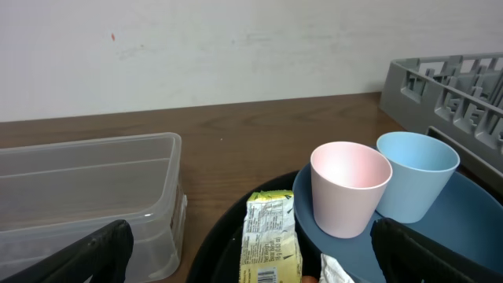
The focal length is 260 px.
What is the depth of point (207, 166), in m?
0.405
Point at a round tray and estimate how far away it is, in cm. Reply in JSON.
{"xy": [461, 222], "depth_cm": 26.7}
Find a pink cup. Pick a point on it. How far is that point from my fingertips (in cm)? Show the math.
Where the fingertips would meet: at (250, 232), depth ≈ 9.5 cm
Pink cup: at (351, 171), depth ≈ 28.5 cm
Ahead = object depth − fingertip depth = 28.5 − 9.5 = 19.0 cm
Right of the fingertips ≈ 11.1 cm
Down from the fingertips ≈ -0.1 cm
Distance = √(ahead² + right² + down²) = √(19.0² + 11.1² + (-0.1)²) = 22.0 cm
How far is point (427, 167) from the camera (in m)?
0.286
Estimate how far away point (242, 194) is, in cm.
34.8
